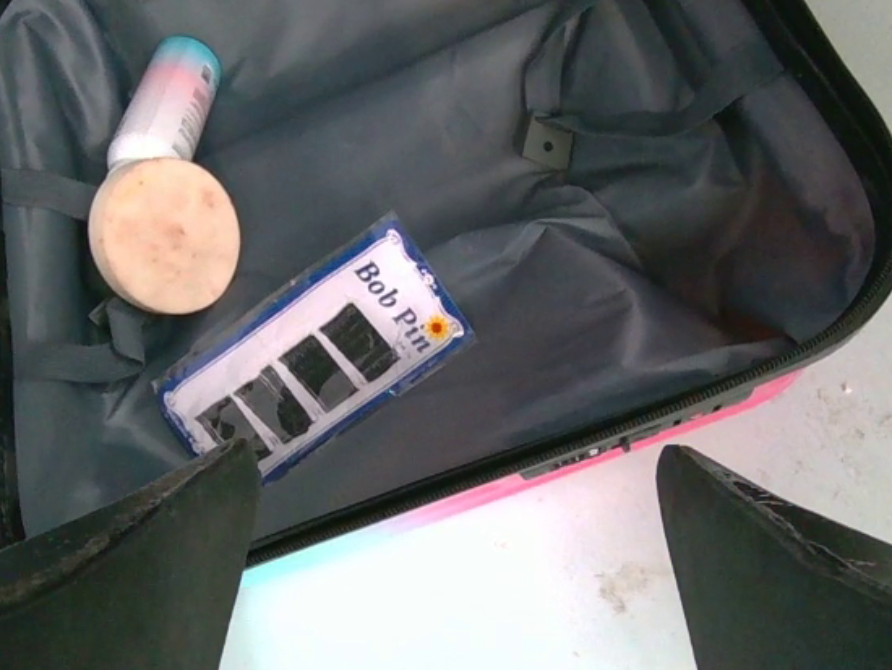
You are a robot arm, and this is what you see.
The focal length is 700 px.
**To put the teal-capped tube at (162, 98) dead centre, is aiming the camera a bit more to the left the correct fix?**
yes

**When the teal-capped tube at (162, 98) is dragged toward the photo's centre, which side of it trails, left or right?**
left

**In image coordinates where y increases downward, which object has the smaller y value: the teal-capped tube at (162, 98) or the round beige disc at (162, 234)?**
the teal-capped tube

